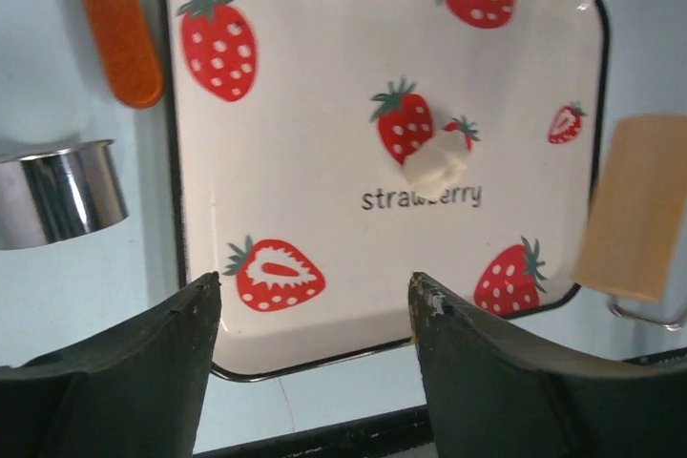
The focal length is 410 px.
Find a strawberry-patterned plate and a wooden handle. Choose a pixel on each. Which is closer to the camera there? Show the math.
Strawberry-patterned plate: pixel (322, 83), depth ≈ 25.4 cm
Wooden handle: pixel (658, 140), depth ≈ 21.0 cm
Depths: 21.0 < 25.4
Closer to the camera: wooden handle
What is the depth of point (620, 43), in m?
0.372
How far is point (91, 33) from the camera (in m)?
0.203
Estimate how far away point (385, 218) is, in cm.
28.7
